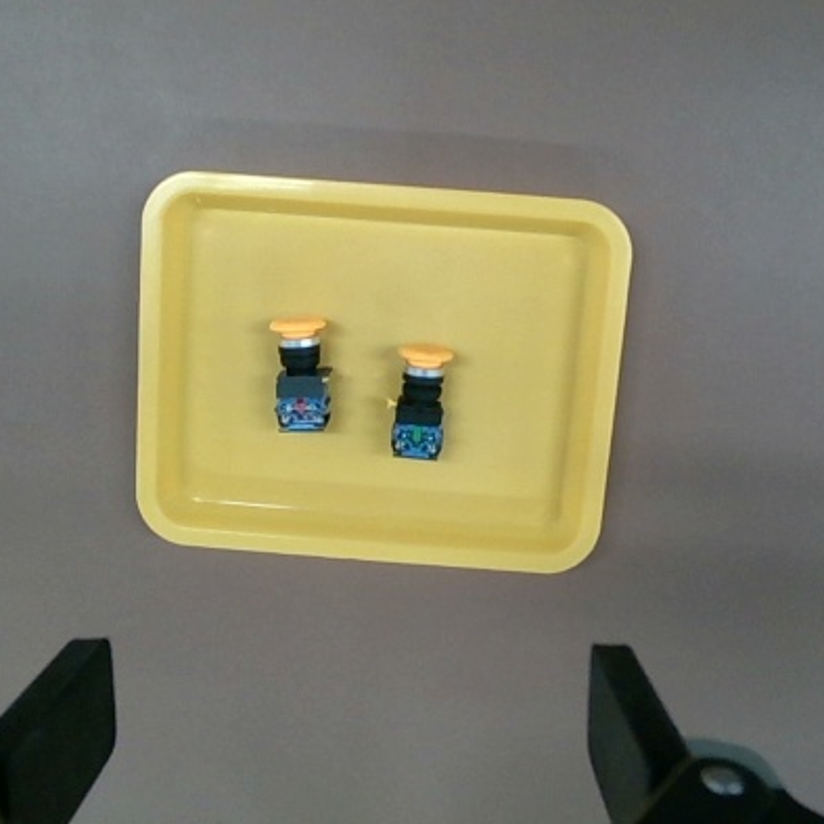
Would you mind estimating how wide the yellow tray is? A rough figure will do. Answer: about 33cm
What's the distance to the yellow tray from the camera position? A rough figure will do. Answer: about 58cm
